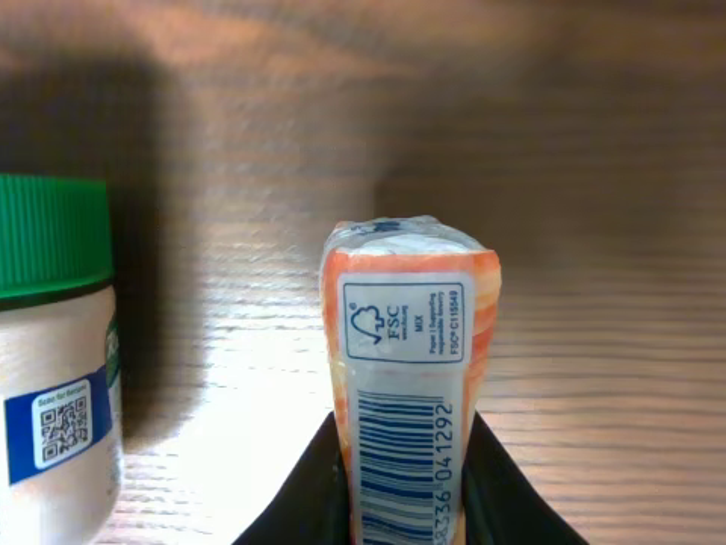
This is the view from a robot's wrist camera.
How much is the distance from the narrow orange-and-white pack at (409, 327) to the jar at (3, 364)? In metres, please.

0.075 m.

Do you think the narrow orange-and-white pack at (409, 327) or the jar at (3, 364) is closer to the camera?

The narrow orange-and-white pack.

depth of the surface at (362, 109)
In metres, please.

0.132 m.

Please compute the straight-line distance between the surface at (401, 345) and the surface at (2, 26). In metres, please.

0.143 m.

